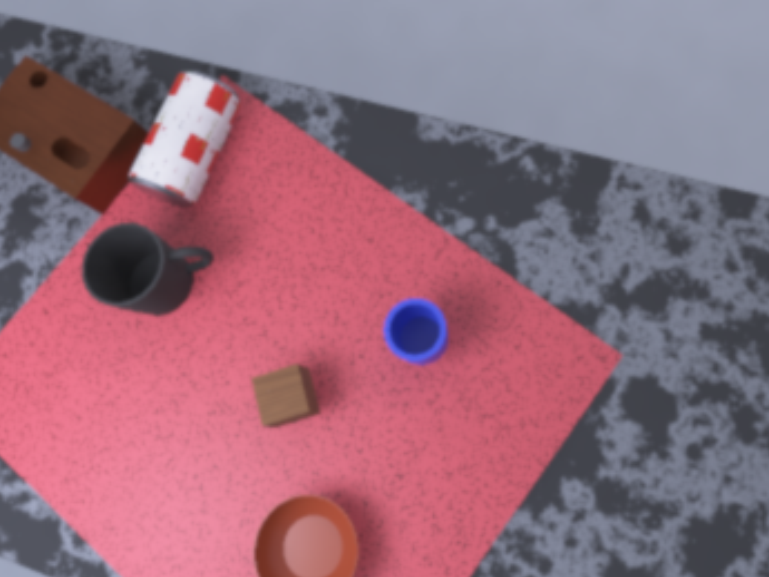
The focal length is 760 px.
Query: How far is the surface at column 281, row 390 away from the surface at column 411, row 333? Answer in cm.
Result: 12.7 centimeters.
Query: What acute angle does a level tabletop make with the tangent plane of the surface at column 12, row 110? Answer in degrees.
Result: 0°.
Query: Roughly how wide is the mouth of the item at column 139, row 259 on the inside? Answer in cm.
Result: 7.0 centimeters.
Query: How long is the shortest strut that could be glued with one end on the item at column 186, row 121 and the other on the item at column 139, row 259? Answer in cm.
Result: 3.9 centimeters.
